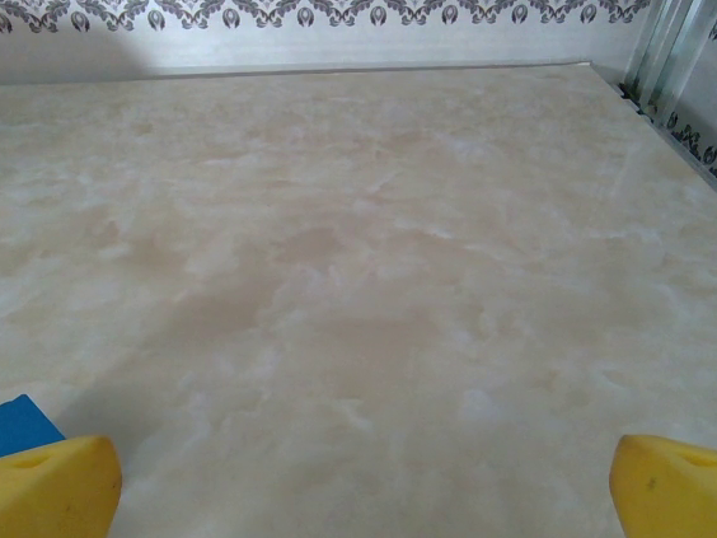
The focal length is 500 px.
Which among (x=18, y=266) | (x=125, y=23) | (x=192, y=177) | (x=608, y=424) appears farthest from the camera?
(x=125, y=23)

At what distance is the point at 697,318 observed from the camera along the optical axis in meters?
0.23

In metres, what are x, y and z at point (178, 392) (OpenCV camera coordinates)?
(-0.074, 0.051, 0.207)

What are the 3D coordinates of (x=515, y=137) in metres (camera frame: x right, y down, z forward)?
(0.111, -0.093, 0.352)

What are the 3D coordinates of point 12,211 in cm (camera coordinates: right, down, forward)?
(-20.2, -3.3, 29.2)

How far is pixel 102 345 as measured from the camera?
0.22 meters

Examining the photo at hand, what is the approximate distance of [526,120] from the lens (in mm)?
372

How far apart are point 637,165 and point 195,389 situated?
30.5 centimetres

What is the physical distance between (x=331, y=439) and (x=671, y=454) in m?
0.13

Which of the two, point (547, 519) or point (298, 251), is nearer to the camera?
point (547, 519)

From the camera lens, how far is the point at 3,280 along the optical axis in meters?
0.25

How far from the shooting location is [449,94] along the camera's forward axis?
400 millimetres

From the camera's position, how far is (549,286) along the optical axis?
0.25 meters

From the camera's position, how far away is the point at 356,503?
175 mm

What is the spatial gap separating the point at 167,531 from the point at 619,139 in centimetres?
36.1

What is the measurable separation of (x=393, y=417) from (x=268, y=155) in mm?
205

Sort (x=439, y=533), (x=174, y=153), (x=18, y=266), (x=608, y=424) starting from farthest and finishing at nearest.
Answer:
(x=174, y=153), (x=18, y=266), (x=608, y=424), (x=439, y=533)

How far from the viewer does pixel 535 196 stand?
0.30m

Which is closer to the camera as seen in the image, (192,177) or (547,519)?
(547,519)

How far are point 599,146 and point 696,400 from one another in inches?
7.92

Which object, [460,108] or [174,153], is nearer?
[174,153]

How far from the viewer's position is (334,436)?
0.19 metres

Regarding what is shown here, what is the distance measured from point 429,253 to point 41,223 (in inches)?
8.63
